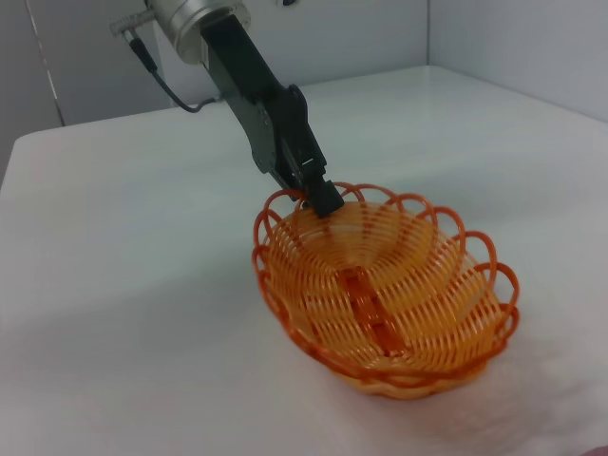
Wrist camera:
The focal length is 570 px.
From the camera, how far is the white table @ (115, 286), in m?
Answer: 0.382 m
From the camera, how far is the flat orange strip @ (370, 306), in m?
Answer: 0.322 m
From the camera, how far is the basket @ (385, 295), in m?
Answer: 0.329 m
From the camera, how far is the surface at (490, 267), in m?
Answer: 0.294 m
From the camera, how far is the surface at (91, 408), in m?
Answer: 0.282 m
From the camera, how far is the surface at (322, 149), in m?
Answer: 0.582 m
